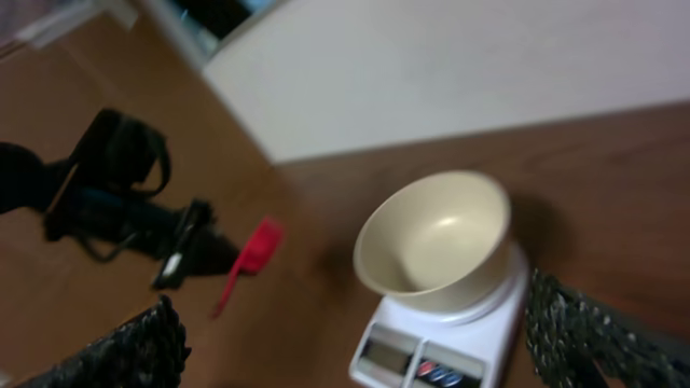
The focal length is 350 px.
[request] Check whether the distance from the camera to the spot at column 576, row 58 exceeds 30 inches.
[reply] No.
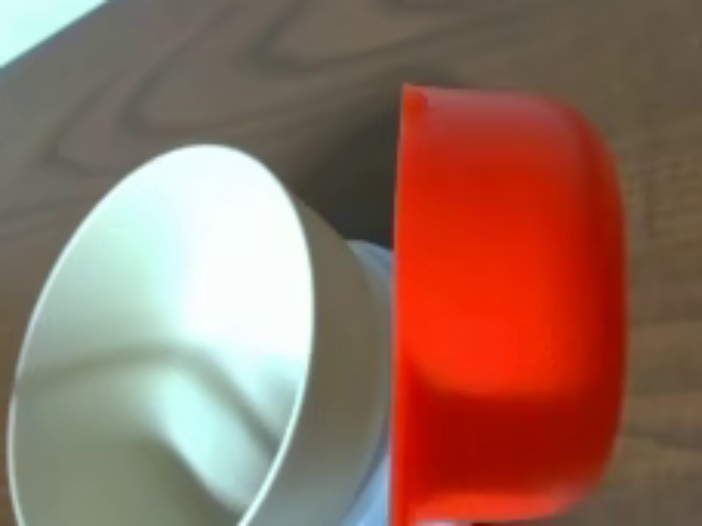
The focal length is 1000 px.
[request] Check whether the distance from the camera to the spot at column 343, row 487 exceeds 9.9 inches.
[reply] Yes.
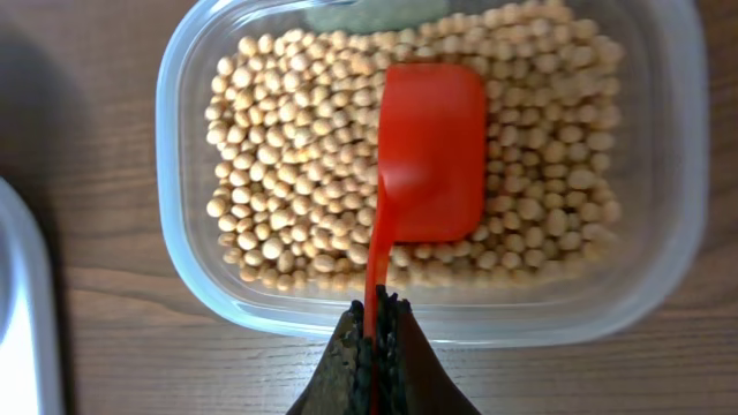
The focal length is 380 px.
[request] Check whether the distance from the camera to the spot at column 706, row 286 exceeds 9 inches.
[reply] No.
